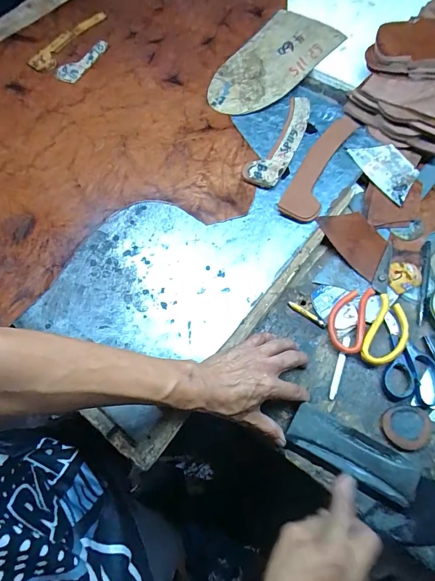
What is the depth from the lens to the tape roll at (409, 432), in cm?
43.1
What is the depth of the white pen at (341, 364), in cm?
46.4
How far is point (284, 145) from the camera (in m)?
0.590
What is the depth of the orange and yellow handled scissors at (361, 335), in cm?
48.5
